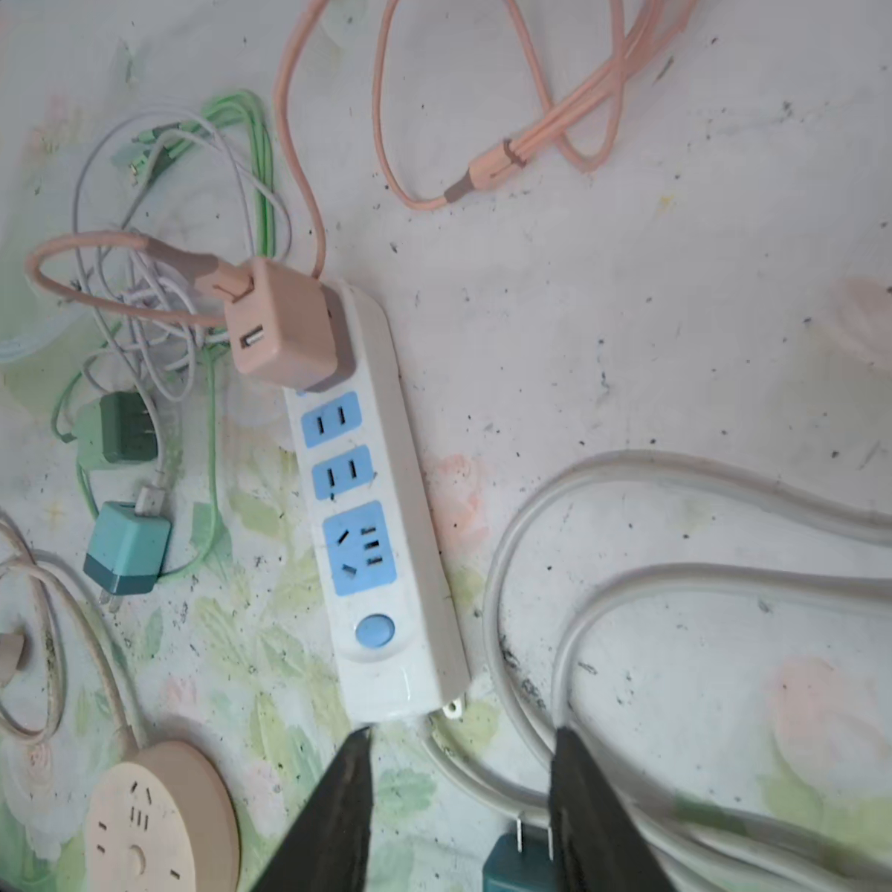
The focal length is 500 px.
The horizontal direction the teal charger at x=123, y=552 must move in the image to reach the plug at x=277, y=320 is right.
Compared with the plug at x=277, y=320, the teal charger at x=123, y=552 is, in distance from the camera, farther.
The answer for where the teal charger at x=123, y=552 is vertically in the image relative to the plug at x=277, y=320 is down.
